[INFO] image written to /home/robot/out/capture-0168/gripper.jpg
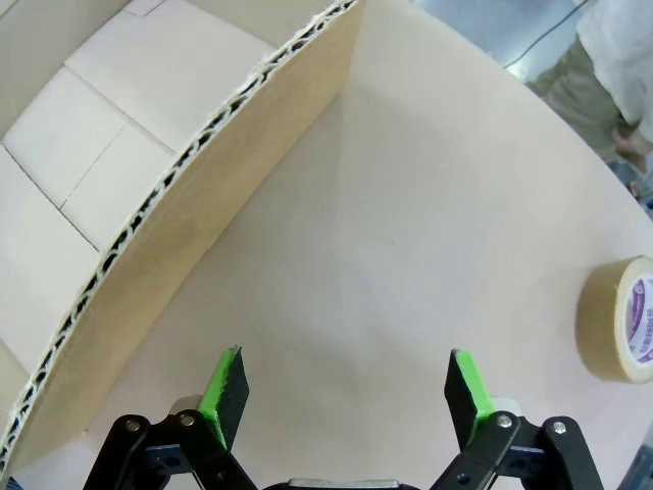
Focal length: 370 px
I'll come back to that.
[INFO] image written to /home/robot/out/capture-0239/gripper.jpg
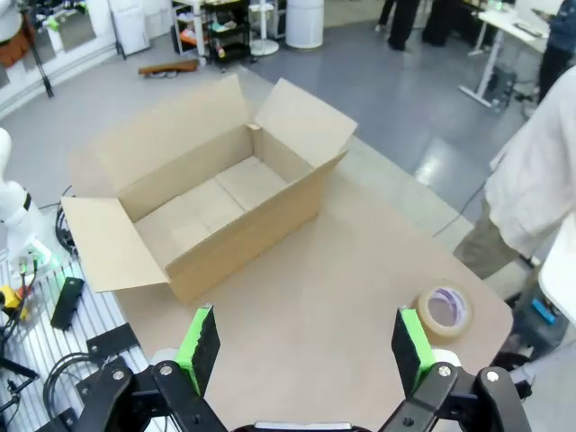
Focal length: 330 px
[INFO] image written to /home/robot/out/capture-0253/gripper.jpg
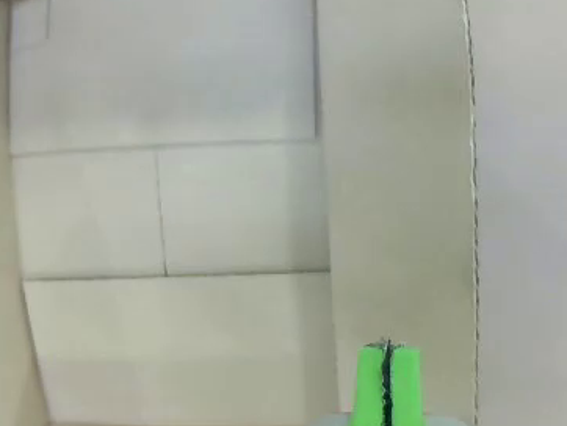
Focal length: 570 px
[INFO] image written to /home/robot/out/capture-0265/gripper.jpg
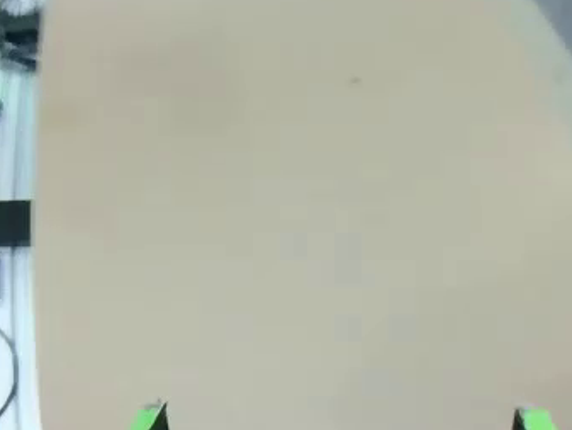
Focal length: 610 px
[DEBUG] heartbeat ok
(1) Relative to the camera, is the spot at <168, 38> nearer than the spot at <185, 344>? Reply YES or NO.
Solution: NO.
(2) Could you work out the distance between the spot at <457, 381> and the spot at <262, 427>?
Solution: 17.0 centimeters.
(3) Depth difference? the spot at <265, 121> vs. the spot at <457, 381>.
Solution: 14.7 centimeters.
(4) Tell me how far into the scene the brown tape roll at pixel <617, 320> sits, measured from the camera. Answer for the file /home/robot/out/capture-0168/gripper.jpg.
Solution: 22.6 centimeters.
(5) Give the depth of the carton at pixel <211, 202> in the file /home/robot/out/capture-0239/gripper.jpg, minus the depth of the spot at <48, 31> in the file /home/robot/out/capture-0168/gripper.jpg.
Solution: 51.0 centimeters.
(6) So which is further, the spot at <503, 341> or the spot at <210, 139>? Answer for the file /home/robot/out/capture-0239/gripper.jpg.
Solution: The spot at <210, 139>.
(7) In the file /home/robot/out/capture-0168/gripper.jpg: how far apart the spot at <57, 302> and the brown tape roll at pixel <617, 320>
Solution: 43.9 centimeters.
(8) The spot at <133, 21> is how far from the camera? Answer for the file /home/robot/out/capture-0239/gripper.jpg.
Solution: 312.5 centimeters.
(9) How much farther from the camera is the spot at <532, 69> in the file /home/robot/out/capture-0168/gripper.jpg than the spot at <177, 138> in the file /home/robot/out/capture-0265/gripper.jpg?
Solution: 81.0 centimeters.
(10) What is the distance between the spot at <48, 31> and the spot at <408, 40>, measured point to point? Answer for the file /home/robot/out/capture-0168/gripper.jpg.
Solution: 33.5 centimeters.
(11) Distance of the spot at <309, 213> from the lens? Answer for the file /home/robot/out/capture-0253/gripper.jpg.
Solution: 39.4 centimeters.
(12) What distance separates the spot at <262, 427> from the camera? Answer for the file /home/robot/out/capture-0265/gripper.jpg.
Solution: 46.4 centimeters.
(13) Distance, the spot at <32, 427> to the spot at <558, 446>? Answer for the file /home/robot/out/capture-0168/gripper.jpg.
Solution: 18.8 centimeters.
